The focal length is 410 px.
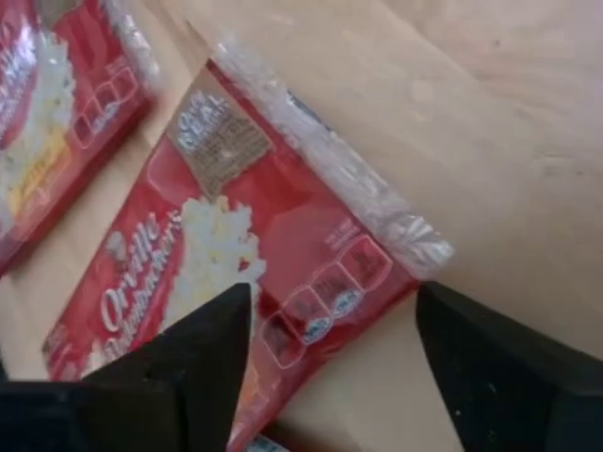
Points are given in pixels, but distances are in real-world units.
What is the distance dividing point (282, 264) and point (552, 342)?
6.1 cm

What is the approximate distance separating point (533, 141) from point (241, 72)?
0.279ft

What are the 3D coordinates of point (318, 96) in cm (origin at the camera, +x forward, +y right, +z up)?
(11.7, 0.5, 3.7)

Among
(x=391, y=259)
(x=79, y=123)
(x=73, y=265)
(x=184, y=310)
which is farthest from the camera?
(x=73, y=265)

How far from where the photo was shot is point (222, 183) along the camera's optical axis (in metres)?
0.12

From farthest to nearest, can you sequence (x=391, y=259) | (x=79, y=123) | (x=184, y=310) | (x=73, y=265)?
(x=73, y=265) → (x=79, y=123) → (x=184, y=310) → (x=391, y=259)

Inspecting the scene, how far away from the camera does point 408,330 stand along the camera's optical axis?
106 mm

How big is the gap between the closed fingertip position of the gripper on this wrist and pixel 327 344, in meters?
0.01

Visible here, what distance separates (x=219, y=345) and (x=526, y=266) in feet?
0.23

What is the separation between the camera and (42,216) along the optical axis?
0.635ft

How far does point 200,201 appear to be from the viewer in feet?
0.41

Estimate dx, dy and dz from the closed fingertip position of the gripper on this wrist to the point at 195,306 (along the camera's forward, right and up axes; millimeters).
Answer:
(13, -40, -5)

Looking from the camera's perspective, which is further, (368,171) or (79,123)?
(79,123)

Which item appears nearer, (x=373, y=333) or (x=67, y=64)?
(x=373, y=333)

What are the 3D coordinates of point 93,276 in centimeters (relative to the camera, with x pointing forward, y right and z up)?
(16.0, -8.3, -2.0)

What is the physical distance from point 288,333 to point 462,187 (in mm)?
56

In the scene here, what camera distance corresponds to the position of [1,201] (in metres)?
0.21

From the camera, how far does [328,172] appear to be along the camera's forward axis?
108mm

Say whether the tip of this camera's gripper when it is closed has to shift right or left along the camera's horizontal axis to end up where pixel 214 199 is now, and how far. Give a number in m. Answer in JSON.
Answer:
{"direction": "left", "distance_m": 0.035}

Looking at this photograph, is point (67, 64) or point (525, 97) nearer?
point (525, 97)

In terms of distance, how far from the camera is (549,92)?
88 mm

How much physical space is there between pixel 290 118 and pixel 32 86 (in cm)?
14.8

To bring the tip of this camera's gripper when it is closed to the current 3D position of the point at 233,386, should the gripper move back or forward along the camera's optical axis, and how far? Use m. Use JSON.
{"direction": "back", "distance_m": 0.024}

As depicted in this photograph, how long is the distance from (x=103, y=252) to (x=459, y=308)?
5.16 inches

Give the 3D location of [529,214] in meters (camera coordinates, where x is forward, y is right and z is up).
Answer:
(0.091, 0.051, 0.003)

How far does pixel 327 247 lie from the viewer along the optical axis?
0.333 ft

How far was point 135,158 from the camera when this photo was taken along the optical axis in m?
0.16
